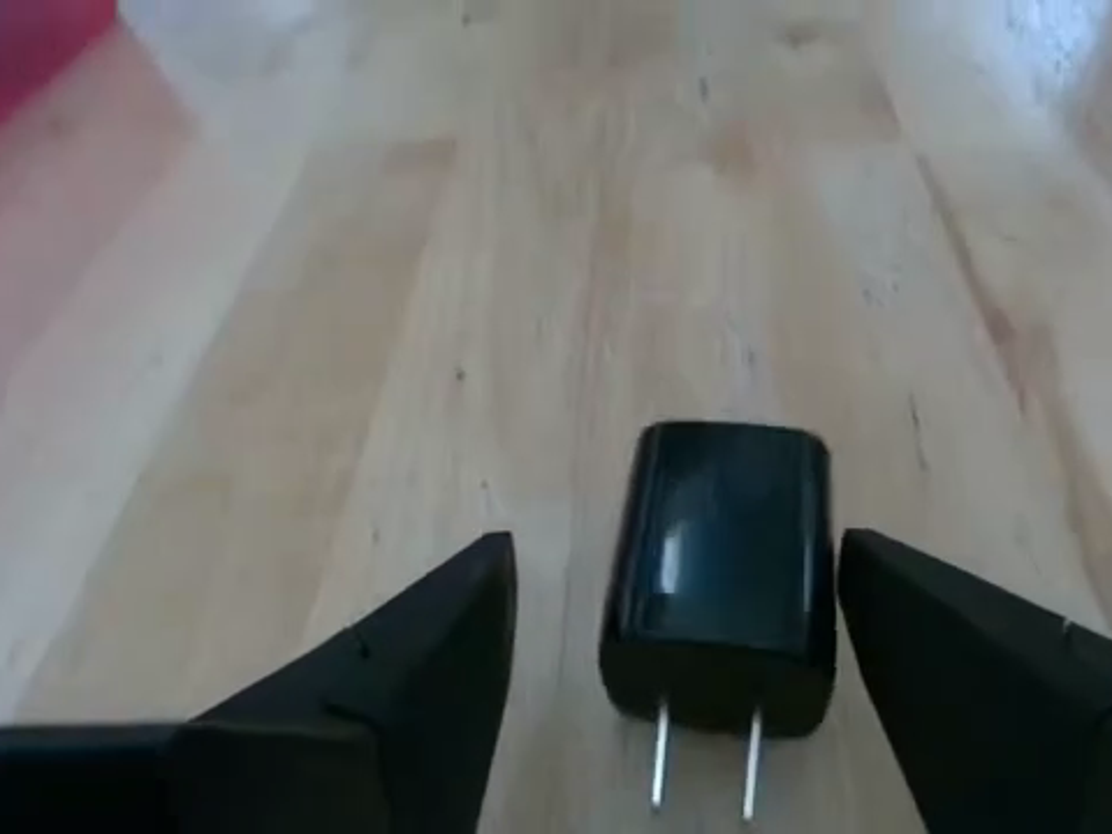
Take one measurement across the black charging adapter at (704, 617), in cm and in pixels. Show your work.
Real size ≈ 3.0 cm
Endpoints: (605, 606), (835, 632)
Apparent size = √((835 - 605)² + (632 - 606)²) = 231 px
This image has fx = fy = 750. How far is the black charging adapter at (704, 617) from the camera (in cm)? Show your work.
Distance = focal length · real size / apparent size = 750 · 3.0 / 231 = 9.7 cm
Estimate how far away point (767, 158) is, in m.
0.227
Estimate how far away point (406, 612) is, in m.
0.078
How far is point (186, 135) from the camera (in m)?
0.259
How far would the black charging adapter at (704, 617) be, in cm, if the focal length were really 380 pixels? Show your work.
Distance = focal length · real size / apparent size = 380 · 3.0 / 231 = 4.9 cm
